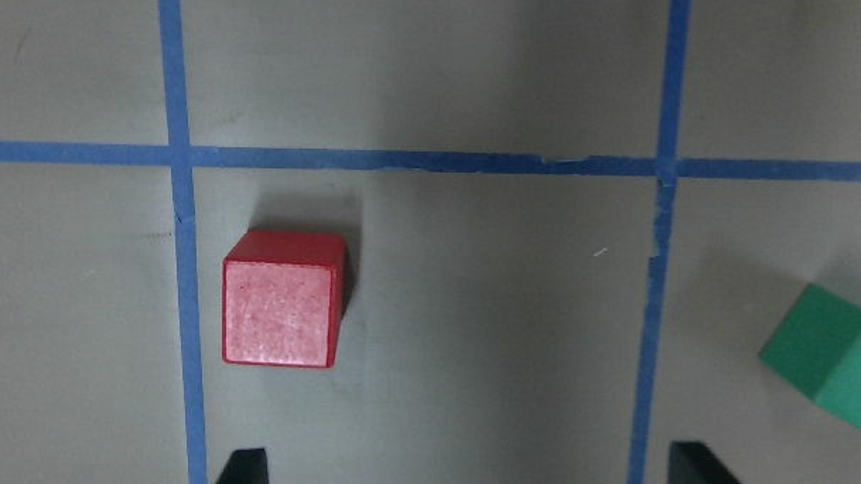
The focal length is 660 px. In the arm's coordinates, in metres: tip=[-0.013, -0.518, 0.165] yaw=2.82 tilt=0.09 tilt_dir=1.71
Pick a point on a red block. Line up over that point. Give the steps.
Red block: pixel (282, 275)
Going straight down, the gripper lands at: (424, 269)
Gap right in the picture ≈ -0.063 m
Gap up in the picture ≈ 0.013 m
Picture right, in the arm's axes = (cos(yaw), sin(yaw)) = (cos(2.82), sin(2.82)) = (-0.949, 0.316)
Picture up, in the arm's axes = (-sin(yaw), cos(yaw)) = (-0.316, -0.949)
Move = gap right × picture right + gap up × picture up = -0.063 × (-0.949, 0.316) + 0.013 × (-0.316, -0.949) = (0.056, -0.032) m
New position = tip + move = (-0.013, -0.518) + (0.056, -0.032) = (0.043, -0.550) m
Length of the move = √(0.056² + (-0.032)²) = 0.064 m
Lined up before the move (within 0.02 m)? 0.064 ≥ 0.02, so no
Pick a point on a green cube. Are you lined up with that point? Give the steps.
Green cube: pixel (812, 350)
Going straight down, the gripper lands at: (424, 269)
Gap right in the picture ≈ 0.188 m
Gap up in the picture ≈ -0.038 m
Picture right, in the arm's axes = (cos(yaw), sin(yaw)) = (cos(2.82), sin(2.82)) = (-0.949, 0.316)
Picture up, in the arm's axes = (-sin(yaw), cos(yaw)) = (-0.316, -0.949)
Move = gap right × picture right + gap up × picture up = 0.188 × (-0.949, 0.316) + (-0.038) × (-0.316, -0.949) = (-0.166, 0.095) m
New position = tip + move = (-0.013, -0.518) + (-0.166, 0.095) = (-0.179, -0.423) m
Length of the move = √((-0.166)² + 0.095²) = 0.191 m
Lined up (within 0.02 m)? 0.191 ≥ 0.02, so no
